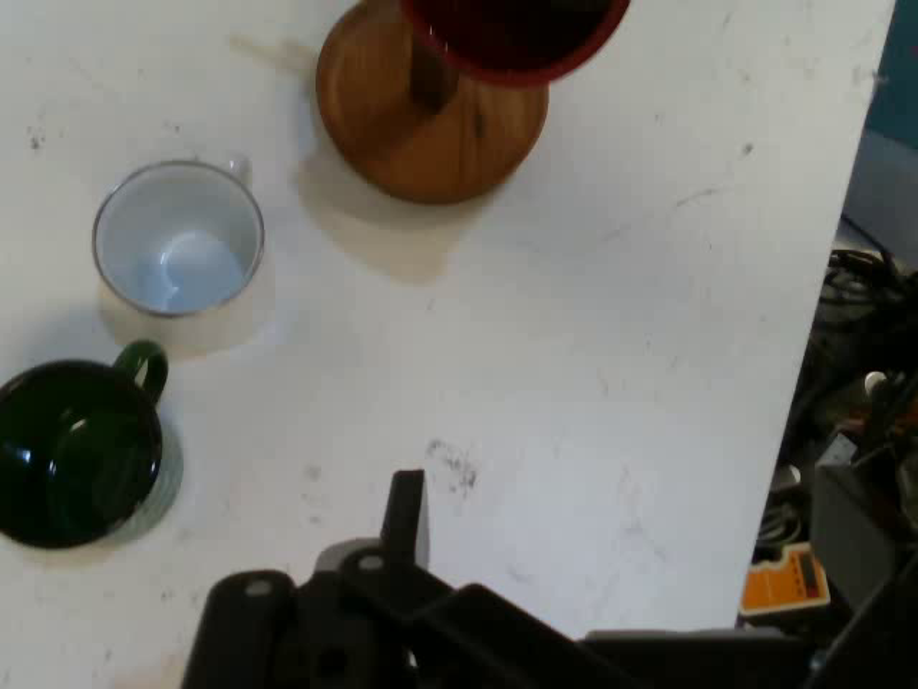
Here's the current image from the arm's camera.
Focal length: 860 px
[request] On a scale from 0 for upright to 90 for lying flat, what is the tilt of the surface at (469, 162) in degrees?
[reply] 85
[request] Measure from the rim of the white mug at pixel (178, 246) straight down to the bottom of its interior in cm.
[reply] 7.7
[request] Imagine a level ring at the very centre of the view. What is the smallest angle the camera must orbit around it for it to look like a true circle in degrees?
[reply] 16
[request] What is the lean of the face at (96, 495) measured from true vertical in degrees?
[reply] 89
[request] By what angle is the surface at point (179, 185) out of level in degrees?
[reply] 89
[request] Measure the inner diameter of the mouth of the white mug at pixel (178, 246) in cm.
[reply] 8.2
